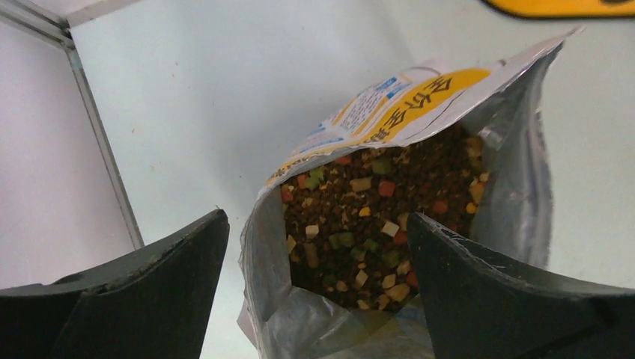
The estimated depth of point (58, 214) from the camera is 38.8 cm.
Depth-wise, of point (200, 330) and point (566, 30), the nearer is point (200, 330).
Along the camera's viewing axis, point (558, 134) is 42.3 cm out.
